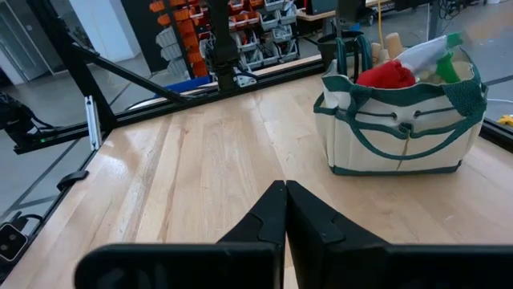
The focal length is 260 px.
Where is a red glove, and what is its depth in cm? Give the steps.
Position in the image: (389, 75)
Endpoints: (361, 74), (412, 74)
Size in the image = 412 - 361 = 51 px
Real size ≈ 5.7 cm
Distance from the camera = focal length · real size / size in the image = 260 · 5.7 / 51 = 29.1 cm
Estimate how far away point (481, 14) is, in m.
3.650
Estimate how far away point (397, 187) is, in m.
0.345
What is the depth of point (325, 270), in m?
0.058
